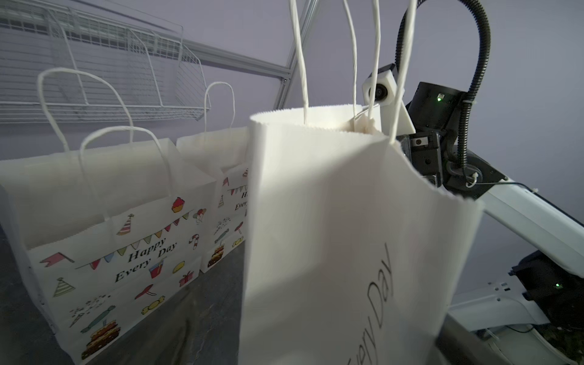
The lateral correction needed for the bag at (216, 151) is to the left.
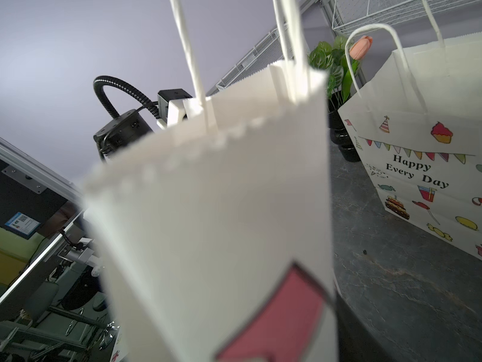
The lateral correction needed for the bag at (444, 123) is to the right.
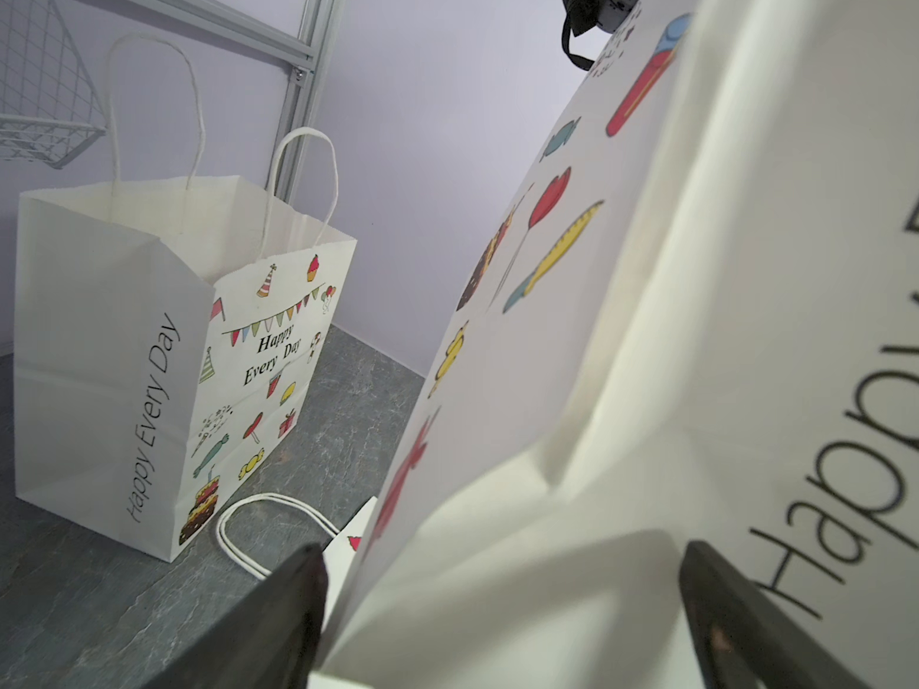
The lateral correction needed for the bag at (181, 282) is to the left.
